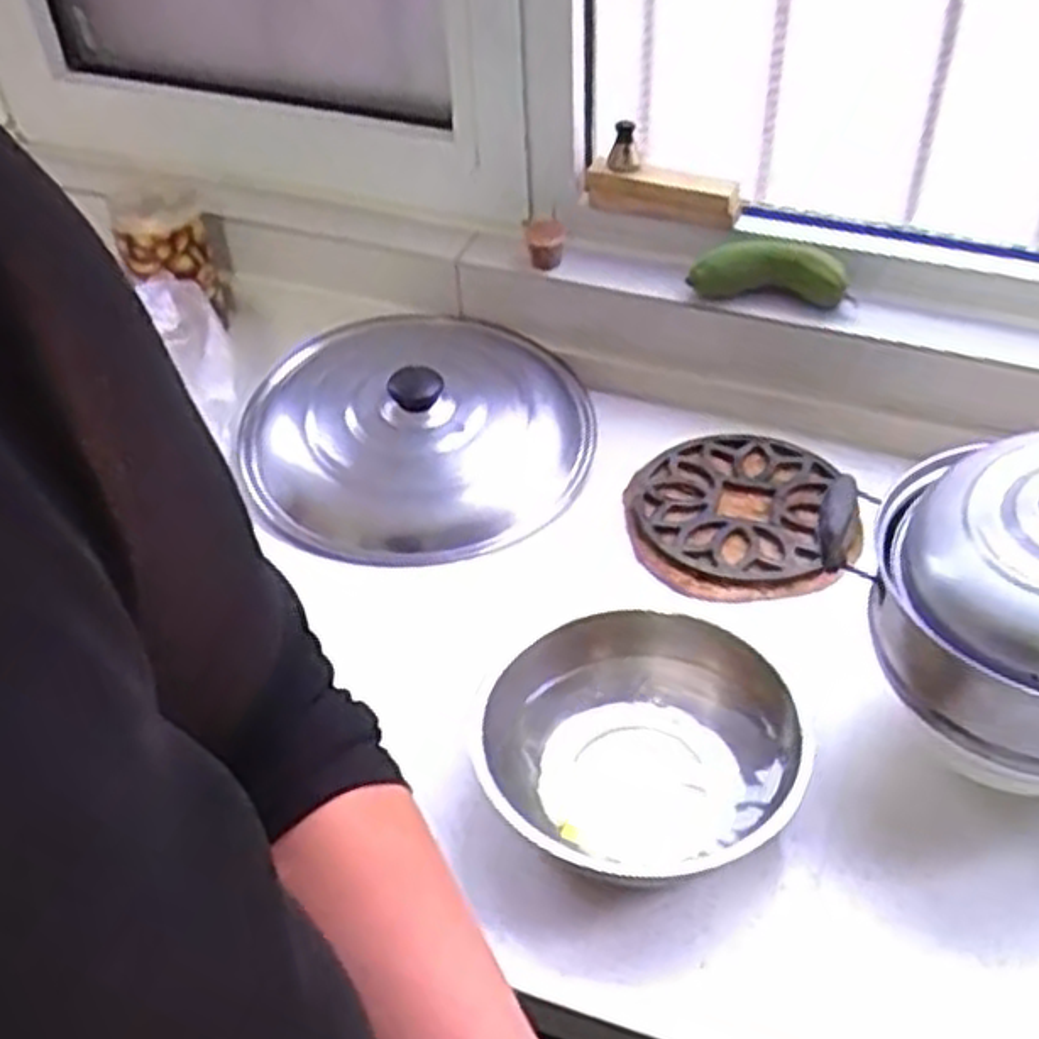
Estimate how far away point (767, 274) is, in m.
0.96
